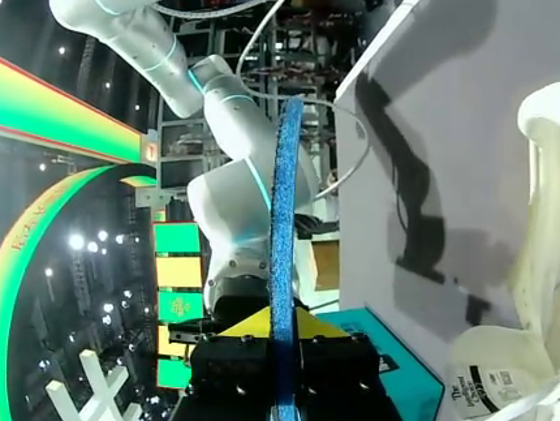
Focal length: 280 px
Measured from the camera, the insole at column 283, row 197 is 9.3cm away.
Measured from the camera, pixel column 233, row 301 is 21.3cm away.
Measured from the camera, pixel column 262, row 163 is 35.9cm away.
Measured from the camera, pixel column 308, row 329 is 9.3cm away.
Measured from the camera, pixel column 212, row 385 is 6.8cm away.
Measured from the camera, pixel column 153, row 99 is 595.5cm away.
